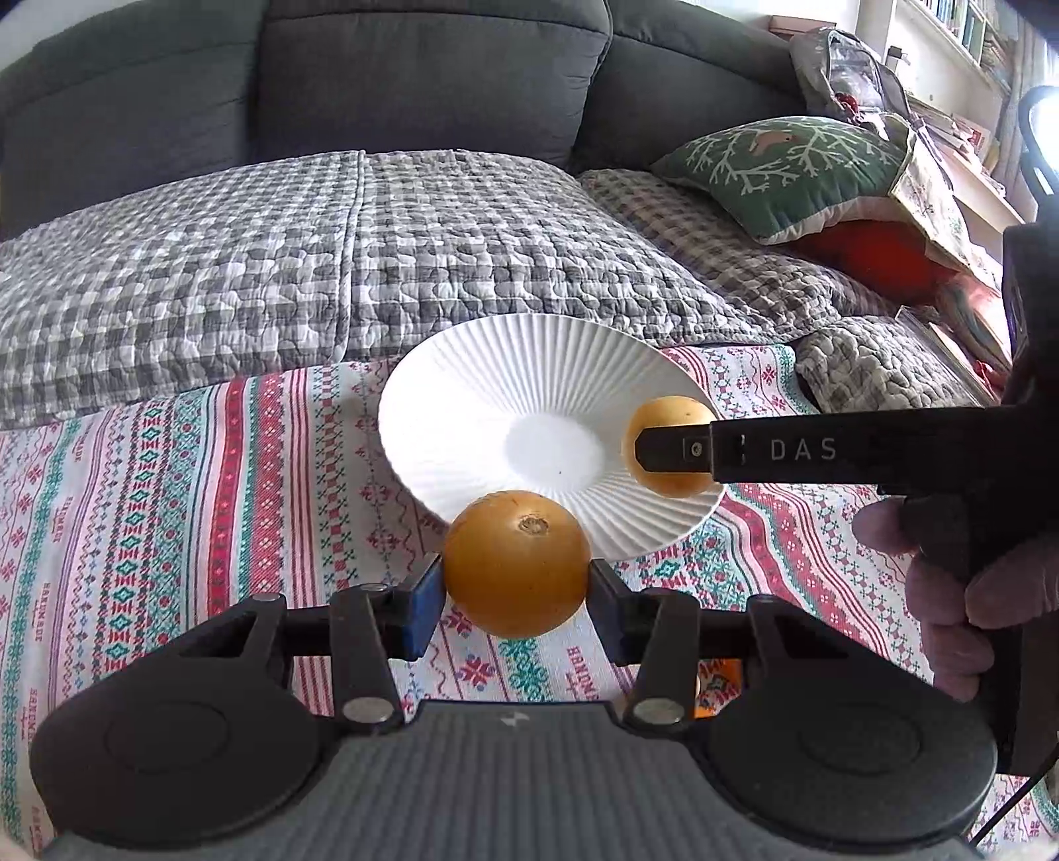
Should the camera pan right to bring the striped patterned cloth @ [141, 518] to the centre of the shot? no
If the green cushion @ [788, 177] were knocked straight sideways toward the farther of the photo's left and right edges, which edge would it head for, right or left? left
To keep the part of the green cushion @ [788, 177] in the shot while discarding one half, left or right, which half goes? left
